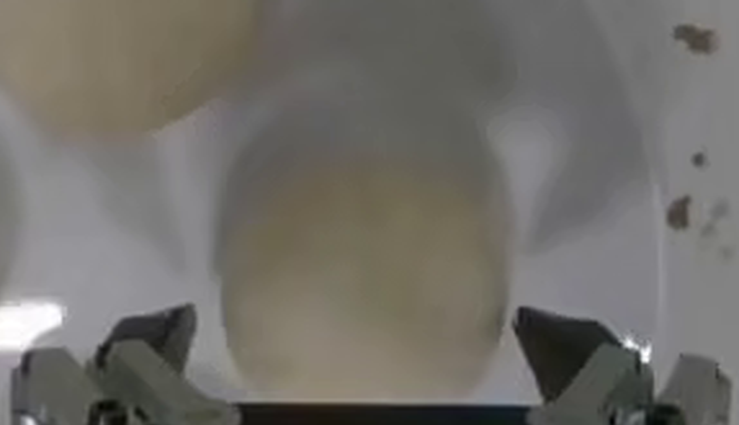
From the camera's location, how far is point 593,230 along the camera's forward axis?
26.4 centimetres

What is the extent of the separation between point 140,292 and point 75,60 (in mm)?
76

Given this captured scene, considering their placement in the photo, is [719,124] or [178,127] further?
[719,124]

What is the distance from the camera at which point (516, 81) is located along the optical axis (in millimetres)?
252

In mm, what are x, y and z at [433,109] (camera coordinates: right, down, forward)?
(18, -30, 248)

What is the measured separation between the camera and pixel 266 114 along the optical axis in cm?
24.5

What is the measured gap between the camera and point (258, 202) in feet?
0.842

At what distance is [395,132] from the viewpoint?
0.255 metres

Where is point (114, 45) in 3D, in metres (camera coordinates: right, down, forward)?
(-0.069, -0.045, 0.223)

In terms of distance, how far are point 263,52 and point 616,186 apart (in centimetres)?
11.4

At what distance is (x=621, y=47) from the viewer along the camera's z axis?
260 mm

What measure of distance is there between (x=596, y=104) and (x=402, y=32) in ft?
0.206

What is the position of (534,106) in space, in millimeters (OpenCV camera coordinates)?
(48, -32, 254)

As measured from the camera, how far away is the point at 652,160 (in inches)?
10.50

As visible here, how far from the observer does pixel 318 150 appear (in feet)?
0.845

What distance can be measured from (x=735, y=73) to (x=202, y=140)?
0.548 ft

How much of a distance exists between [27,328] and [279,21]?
0.397 feet

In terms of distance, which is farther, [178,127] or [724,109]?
[724,109]

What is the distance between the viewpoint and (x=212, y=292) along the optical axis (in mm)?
263
